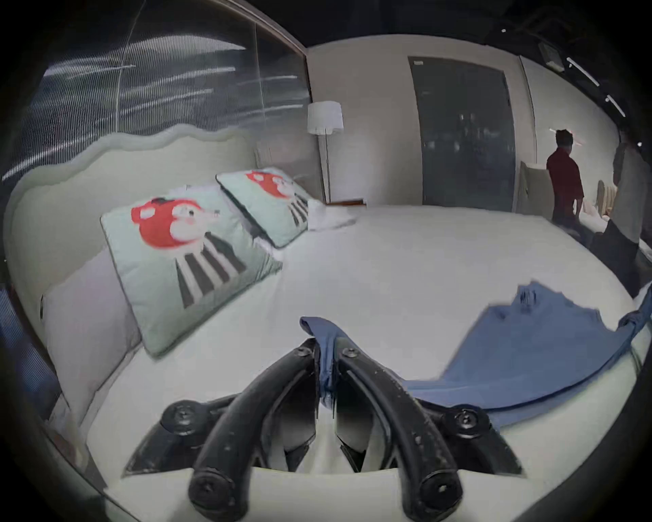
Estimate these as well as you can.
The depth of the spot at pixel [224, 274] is 15.3 in.
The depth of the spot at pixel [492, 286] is 13.0 in.
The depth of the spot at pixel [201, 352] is 11.1 in.
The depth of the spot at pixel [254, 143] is 43.8 in.
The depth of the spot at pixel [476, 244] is 20.2 in.
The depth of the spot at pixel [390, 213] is 35.9 in.
